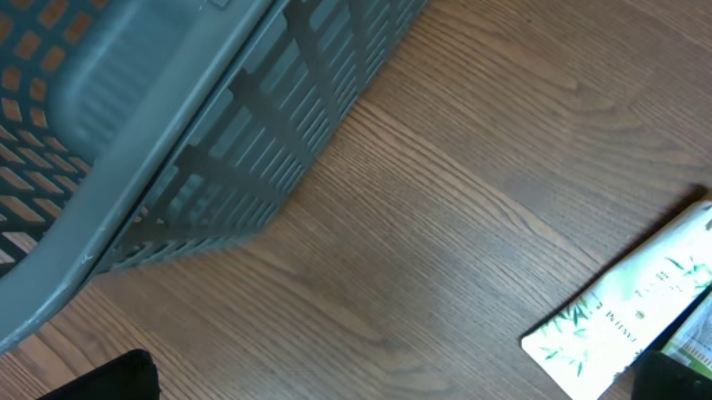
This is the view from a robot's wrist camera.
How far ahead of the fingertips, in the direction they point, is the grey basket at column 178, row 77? Something like 69 millimetres.
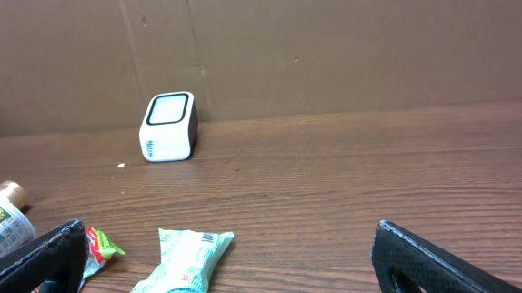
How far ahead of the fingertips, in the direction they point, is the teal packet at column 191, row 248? Something like 141 millimetres.
